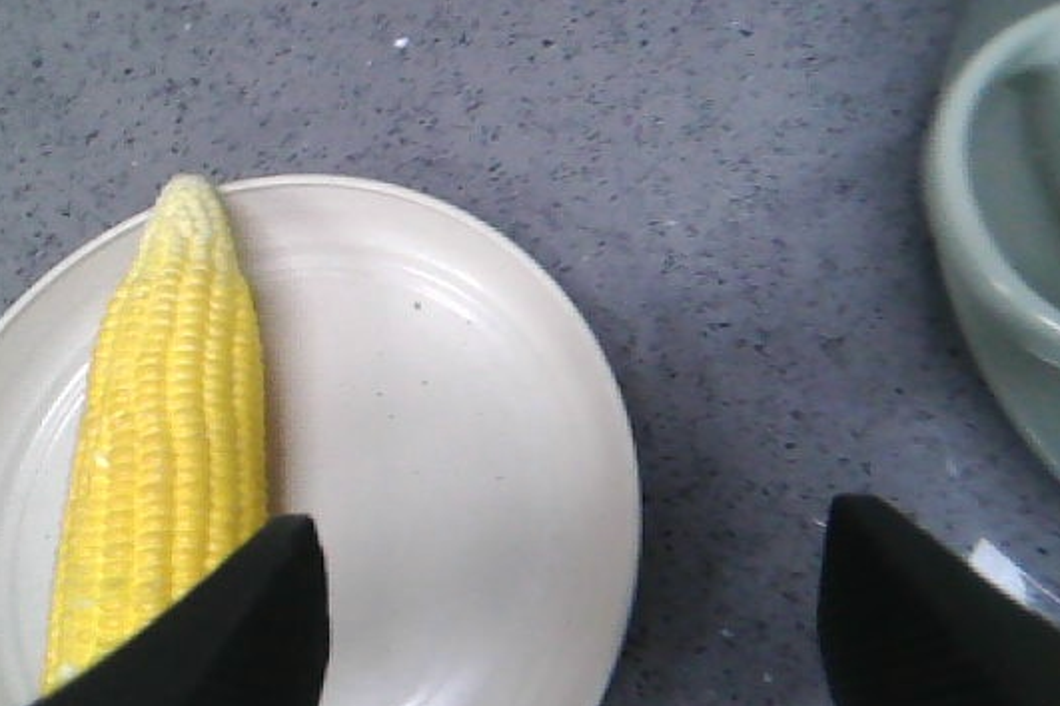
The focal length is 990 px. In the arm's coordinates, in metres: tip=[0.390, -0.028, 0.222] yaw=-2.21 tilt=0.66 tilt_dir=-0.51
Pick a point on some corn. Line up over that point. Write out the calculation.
Corn: pixel (166, 499)
Where the gripper would land: (612, 589)
Gap right in the image ≈ -0.105 m
Gap up in the image ≈ 0.020 m
Image right, in the arm's axes = (cos(yaw), sin(yaw)) = (cos(-2.21), sin(-2.21)) = (-0.597, -0.803)
Image up, in the arm's axes = (-sin(yaw), cos(yaw)) = (0.803, -0.597)
Move = gap right * image right + gap up * image up = -0.105 * (-0.597, -0.803) + 0.020 * (0.803, -0.597) = (0.079, 0.072) m
New position = tip + move = (0.390, -0.028) + (0.079, 0.072) = (0.469, 0.044) m
Length of the move = sqrt(0.079^2 + 0.072^2) = 0.107 m
Lined up already (within 0.02 m)? 0.107 >= 0.02, so no
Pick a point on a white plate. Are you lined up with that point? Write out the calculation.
White plate: pixel (450, 433)
Where the gripper would land: (612, 589)
Gap right in the image ≈ -0.047 m
Gap up in the image ≈ 0.043 m
Image right, in the arm's axes = (cos(yaw), sin(yaw)) = (cos(-2.21), sin(-2.21)) = (-0.597, -0.803)
Image up, in the arm's axes = (-sin(yaw), cos(yaw)) = (0.803, -0.597)
Move = gap right * image right + gap up * image up = -0.047 * (-0.597, -0.803) + 0.043 * (0.803, -0.597) = (0.063, 0.012) m
New position = tip + move = (0.390, -0.028) + (0.063, 0.012) = (0.453, -0.016) m
Length of the move = sqrt(0.063^2 + 0.012^2) = 0.064 m
Lined up (within 0.02 m)? 0.064 >= 0.02, so no
